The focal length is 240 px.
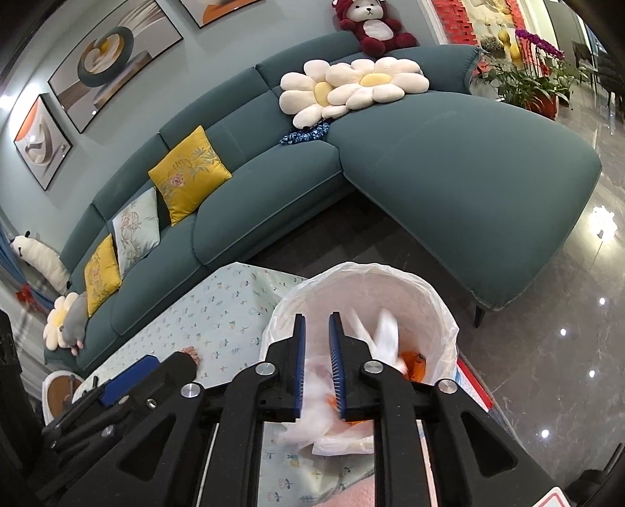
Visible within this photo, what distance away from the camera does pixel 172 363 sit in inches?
4.04

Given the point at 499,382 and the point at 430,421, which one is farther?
the point at 499,382

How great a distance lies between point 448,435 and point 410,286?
10.77 inches

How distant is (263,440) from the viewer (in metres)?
0.260

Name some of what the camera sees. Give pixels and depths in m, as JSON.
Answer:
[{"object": "white plastic liner", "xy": [390, 281], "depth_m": 0.332}, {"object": "light floral cloth", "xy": [219, 311], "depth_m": 0.470}]

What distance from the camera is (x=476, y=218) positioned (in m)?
0.382

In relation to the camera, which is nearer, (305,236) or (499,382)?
(499,382)

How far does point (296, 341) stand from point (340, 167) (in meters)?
0.873

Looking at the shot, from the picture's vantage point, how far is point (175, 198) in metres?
1.099

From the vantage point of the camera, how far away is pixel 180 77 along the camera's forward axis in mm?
1007

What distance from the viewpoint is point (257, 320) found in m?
0.413

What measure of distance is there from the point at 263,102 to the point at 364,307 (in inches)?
51.73

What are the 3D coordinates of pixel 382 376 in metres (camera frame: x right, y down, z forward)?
(0.023, 0.038, 0.072)

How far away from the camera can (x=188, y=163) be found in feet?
3.479

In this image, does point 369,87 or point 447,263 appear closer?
point 447,263

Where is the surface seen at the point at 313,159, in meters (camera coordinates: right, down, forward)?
(-0.001, -0.397, 0.874)

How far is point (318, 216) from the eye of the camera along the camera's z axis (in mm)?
1269

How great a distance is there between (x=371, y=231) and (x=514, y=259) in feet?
2.447
